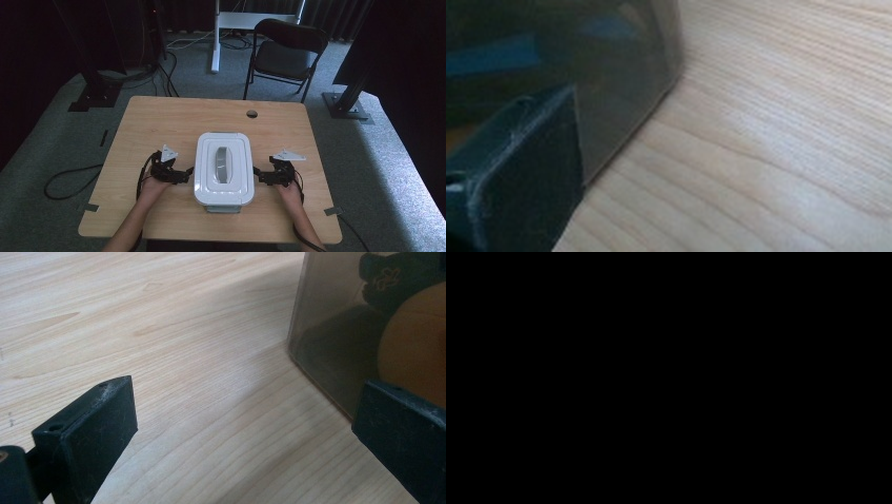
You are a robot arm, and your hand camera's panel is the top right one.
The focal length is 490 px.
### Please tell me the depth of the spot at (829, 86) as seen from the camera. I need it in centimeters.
17.1 centimeters

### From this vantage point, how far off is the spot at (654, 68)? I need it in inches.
6.8 inches

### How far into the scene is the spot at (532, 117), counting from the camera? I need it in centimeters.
8.2 centimeters

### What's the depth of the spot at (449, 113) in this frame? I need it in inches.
4.0 inches

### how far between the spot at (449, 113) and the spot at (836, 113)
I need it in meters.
0.119 meters

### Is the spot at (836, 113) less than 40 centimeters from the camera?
Yes

